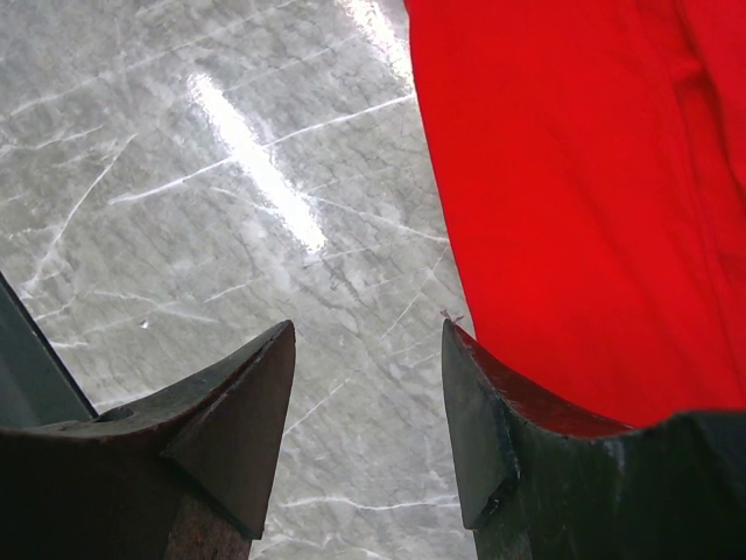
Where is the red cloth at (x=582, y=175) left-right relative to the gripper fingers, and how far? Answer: The lateral shift required before the jaws line up with the red cloth at (x=582, y=175) is 10.5cm right.
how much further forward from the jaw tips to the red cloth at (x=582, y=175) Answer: In the pointing direction, the distance still to close between the jaws and the red cloth at (x=582, y=175) is 10.6cm.
